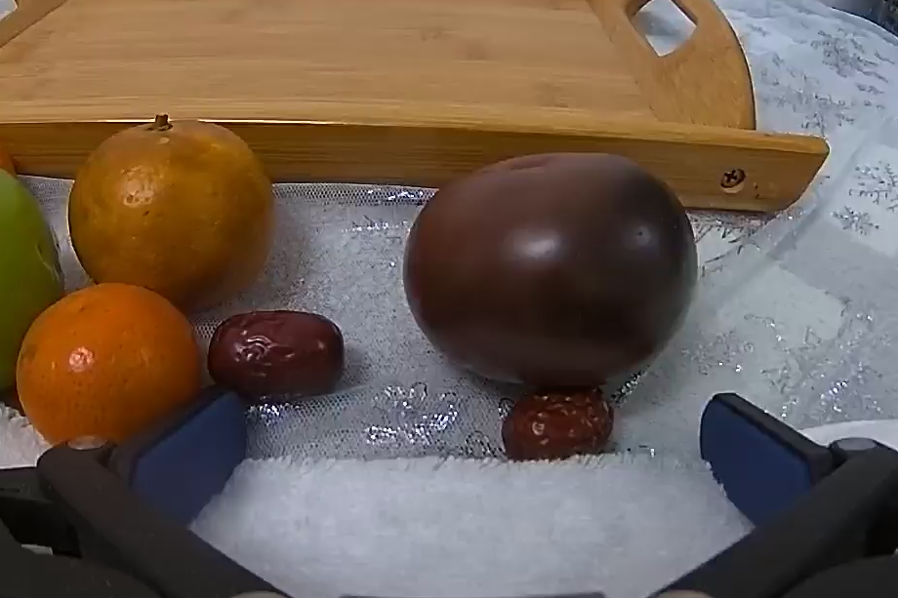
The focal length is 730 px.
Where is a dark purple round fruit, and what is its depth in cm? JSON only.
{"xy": [550, 271], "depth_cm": 13.8}
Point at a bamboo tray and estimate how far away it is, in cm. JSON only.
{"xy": [414, 64], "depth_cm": 28.6}
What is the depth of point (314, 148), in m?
0.205
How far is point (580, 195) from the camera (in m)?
0.145
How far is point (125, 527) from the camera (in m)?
0.067
